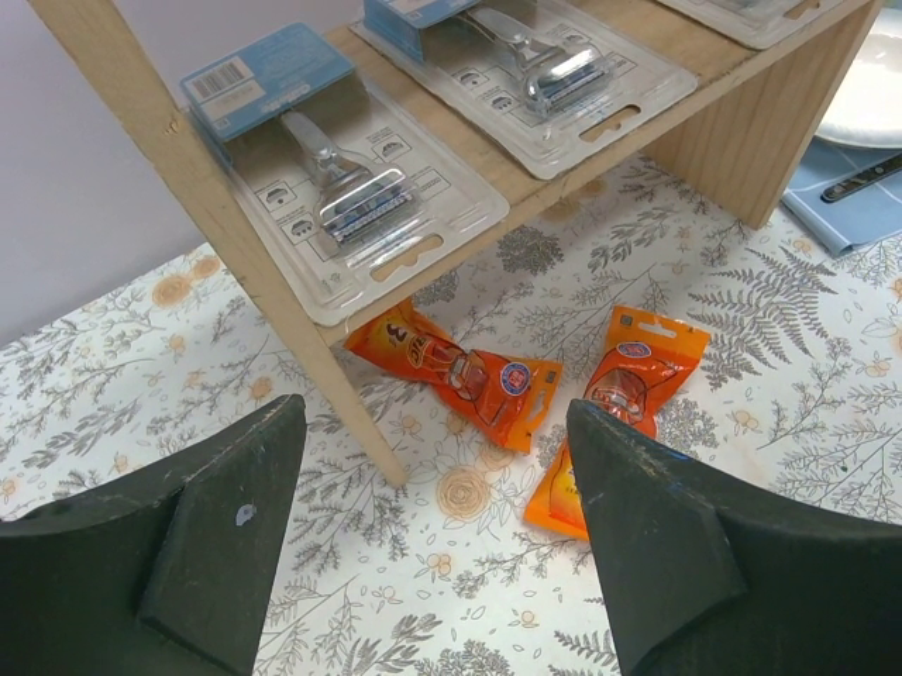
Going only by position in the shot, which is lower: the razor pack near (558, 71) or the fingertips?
the fingertips

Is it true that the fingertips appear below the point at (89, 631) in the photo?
no

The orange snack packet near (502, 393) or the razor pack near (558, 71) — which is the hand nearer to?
the razor pack

